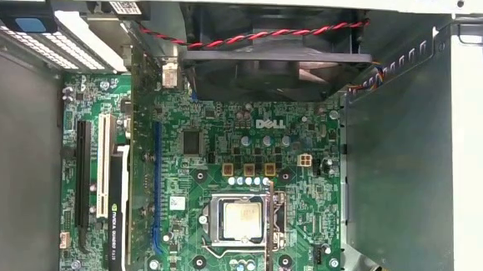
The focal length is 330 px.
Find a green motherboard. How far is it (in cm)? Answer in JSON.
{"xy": [201, 165], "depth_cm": 29.1}
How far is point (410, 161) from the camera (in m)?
0.195
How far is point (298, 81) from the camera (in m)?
0.205
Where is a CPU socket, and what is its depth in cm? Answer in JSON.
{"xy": [238, 215], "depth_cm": 28.5}
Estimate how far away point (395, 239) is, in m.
0.212
